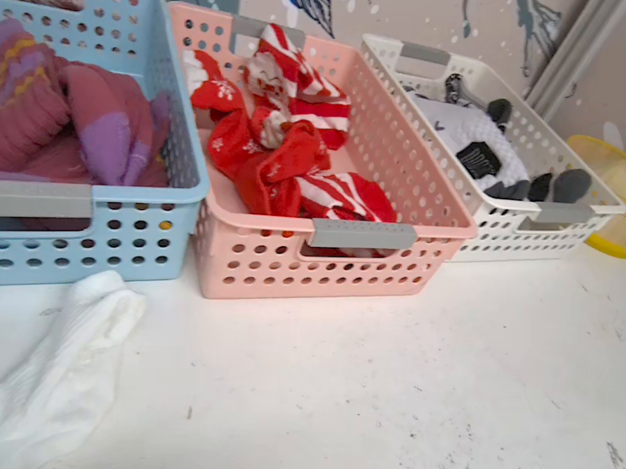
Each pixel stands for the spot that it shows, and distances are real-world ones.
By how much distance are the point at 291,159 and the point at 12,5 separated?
284mm

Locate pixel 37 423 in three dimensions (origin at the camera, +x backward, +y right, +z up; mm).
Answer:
(-226, -137, -89)

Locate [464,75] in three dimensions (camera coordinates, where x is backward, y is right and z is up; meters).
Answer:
(-0.672, 0.212, 0.203)

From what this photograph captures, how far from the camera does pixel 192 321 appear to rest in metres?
0.319

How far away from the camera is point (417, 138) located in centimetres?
44.0

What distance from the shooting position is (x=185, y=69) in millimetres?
425

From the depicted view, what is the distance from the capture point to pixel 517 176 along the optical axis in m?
0.434

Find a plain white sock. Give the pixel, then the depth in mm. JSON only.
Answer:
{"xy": [46, 398], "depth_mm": 233}

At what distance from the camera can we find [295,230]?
289mm

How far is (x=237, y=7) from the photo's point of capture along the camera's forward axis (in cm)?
60.9

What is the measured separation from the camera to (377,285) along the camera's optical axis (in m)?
0.381

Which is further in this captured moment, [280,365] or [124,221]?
[280,365]

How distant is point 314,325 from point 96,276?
15.4 centimetres

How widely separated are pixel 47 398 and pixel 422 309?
0.290 m

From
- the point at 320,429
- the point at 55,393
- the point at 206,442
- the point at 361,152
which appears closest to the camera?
the point at 55,393

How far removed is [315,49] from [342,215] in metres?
0.226

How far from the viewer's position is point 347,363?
335mm

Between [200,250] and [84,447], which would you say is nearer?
[84,447]
